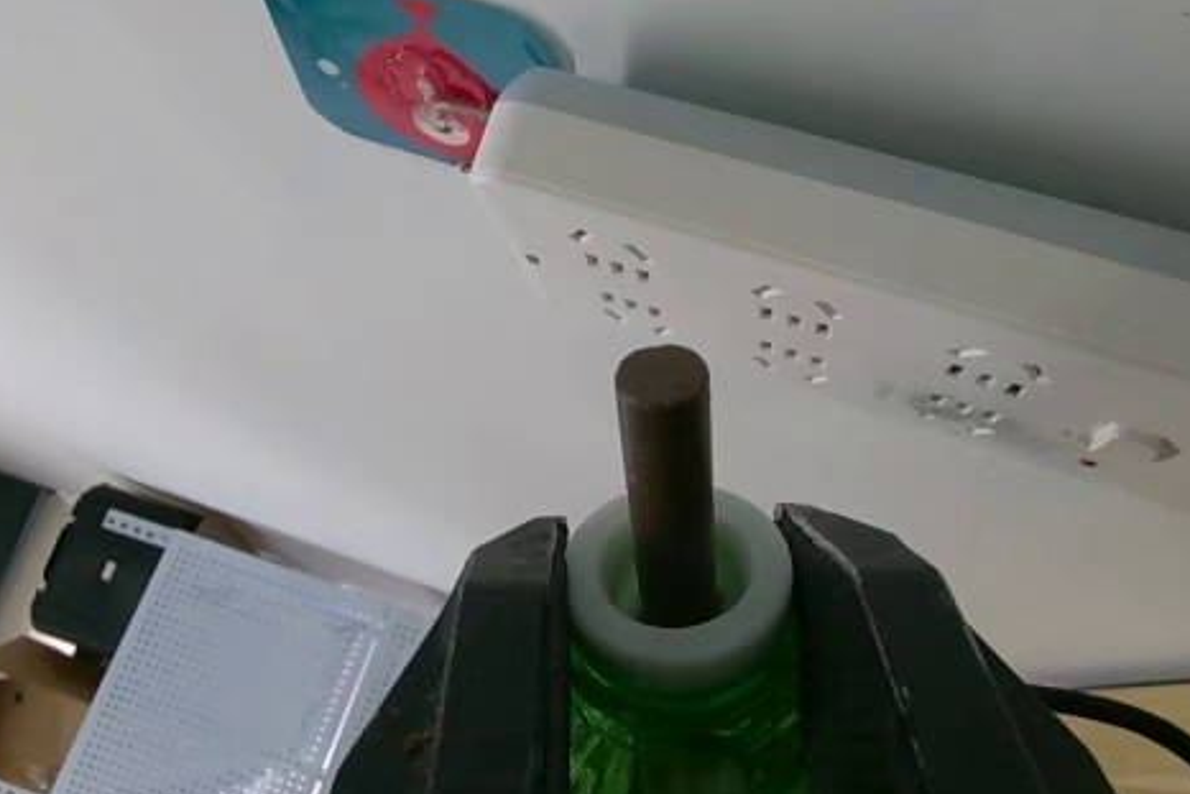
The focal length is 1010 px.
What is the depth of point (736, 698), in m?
0.086
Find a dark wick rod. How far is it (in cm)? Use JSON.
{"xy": [662, 455], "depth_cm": 8.1}
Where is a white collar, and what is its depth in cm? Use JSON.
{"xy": [680, 652], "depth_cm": 8.4}
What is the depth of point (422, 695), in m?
0.071
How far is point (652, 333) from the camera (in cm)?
23.9
